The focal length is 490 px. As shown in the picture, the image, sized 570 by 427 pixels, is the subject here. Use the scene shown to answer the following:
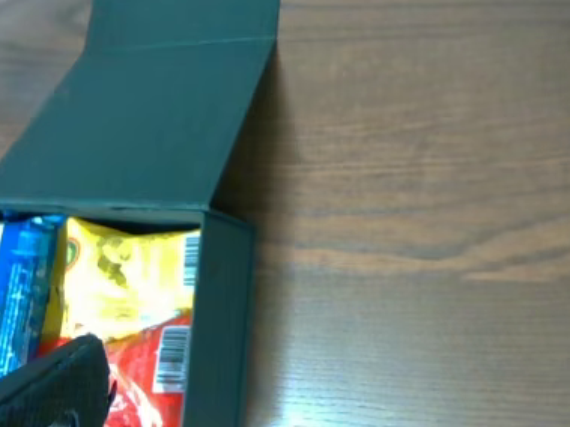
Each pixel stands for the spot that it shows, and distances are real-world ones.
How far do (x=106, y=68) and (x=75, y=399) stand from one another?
423 millimetres

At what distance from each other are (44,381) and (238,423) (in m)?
0.31

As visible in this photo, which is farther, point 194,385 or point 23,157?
point 23,157

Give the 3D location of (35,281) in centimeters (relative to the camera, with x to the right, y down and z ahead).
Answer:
(-18.1, 5.0, 38.0)

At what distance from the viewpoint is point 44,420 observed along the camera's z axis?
0.268 feet

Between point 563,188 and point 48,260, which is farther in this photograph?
point 48,260

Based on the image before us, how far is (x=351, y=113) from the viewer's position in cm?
38.7

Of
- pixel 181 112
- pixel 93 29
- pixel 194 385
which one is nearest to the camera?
pixel 194 385

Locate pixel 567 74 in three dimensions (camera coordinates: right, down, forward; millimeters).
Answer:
(208, -102, 334)

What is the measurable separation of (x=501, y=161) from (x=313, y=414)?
0.749 feet

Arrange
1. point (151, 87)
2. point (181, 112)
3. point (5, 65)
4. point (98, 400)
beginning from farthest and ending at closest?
point (5, 65), point (151, 87), point (181, 112), point (98, 400)

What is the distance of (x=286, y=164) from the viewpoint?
1.307 ft

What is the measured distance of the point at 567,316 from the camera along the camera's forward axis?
30.9 centimetres

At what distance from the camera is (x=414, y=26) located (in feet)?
1.25

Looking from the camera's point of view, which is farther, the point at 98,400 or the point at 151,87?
the point at 151,87

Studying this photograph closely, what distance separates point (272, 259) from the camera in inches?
15.27

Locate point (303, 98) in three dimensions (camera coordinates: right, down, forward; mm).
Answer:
(16, -96, 404)

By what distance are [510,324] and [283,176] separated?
20.2 centimetres

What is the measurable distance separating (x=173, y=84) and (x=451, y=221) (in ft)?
0.82

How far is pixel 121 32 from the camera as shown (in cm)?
48.2

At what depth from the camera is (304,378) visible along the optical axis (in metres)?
0.36

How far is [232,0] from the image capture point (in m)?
0.45

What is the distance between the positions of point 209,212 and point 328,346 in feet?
0.43
